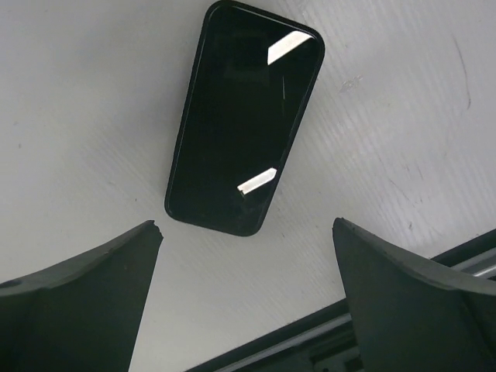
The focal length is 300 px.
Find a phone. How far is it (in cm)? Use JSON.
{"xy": [257, 65], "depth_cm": 18.4}
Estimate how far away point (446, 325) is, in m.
0.064
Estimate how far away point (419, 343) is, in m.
0.075
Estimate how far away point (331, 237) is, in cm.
24.7
